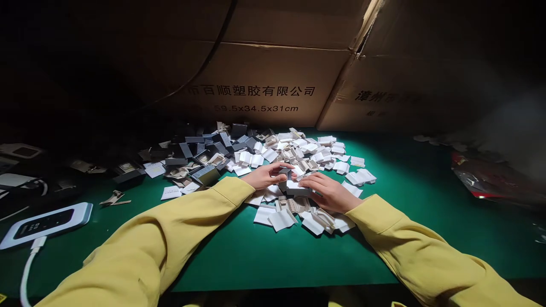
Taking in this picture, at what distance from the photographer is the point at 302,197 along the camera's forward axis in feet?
1.030

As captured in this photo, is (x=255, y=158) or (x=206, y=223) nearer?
(x=206, y=223)

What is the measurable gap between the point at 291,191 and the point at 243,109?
1.233ft

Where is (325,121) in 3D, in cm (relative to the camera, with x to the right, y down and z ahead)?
(19.8, -16.3, 51.4)

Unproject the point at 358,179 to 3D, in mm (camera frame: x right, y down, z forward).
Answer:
(231, 90, 366)

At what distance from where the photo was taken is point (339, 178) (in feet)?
1.278

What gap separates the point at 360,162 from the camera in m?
0.430

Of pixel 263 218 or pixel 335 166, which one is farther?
pixel 335 166

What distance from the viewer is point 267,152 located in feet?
1.375

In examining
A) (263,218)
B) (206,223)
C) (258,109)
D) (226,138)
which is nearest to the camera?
(206,223)

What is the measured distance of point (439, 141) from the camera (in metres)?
0.523

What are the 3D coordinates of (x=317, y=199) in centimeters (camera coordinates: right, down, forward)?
(9.7, 13.0, 29.7)

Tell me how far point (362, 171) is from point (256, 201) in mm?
312

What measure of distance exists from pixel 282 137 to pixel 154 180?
1.256 feet

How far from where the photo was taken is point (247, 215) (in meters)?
0.292

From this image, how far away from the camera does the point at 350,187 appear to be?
36.2cm

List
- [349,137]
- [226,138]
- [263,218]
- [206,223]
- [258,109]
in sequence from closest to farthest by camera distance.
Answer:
[206,223], [263,218], [226,138], [258,109], [349,137]

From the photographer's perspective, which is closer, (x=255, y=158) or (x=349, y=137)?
(x=255, y=158)

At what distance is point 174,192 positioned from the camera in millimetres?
318

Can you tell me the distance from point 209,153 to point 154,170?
14.7 centimetres

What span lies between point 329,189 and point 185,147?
35.6 cm

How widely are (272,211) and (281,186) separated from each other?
7.4 centimetres

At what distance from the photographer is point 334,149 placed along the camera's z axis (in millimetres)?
456
